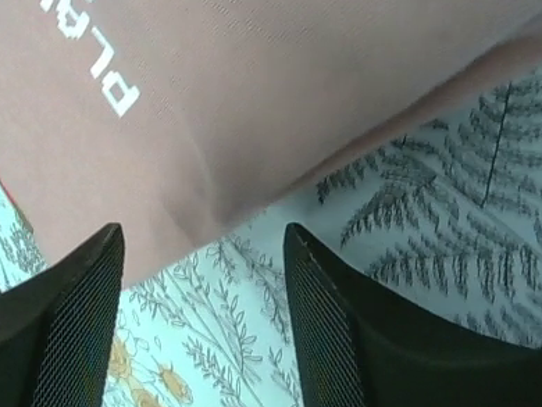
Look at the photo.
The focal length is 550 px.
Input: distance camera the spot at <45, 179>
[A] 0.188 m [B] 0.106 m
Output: [A]
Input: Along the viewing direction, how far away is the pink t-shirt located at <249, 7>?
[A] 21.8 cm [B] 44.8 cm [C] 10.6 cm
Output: [C]
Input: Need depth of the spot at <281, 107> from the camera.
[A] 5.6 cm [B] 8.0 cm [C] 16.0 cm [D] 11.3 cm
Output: [D]
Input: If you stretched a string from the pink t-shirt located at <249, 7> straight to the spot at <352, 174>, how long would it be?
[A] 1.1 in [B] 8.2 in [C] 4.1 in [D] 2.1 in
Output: [D]
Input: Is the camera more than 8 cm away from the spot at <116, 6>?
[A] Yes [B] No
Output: [A]
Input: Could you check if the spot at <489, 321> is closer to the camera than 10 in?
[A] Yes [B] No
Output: [A]
